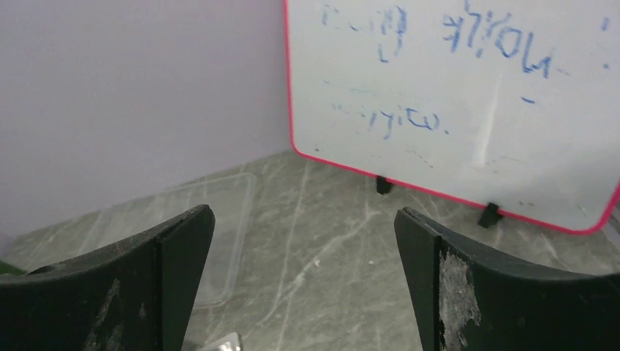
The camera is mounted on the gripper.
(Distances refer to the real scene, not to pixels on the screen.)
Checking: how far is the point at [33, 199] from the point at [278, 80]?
approximately 63.5 cm
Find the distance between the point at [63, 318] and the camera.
approximately 6.3 cm
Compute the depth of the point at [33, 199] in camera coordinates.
approximately 70.5 cm
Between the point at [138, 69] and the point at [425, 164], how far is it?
approximately 46.7 cm
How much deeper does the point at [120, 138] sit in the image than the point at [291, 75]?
approximately 11.7 cm
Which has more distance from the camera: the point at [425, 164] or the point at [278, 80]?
the point at [278, 80]
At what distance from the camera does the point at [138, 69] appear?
approximately 50.7 cm
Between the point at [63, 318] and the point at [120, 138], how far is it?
approximately 63.2 cm
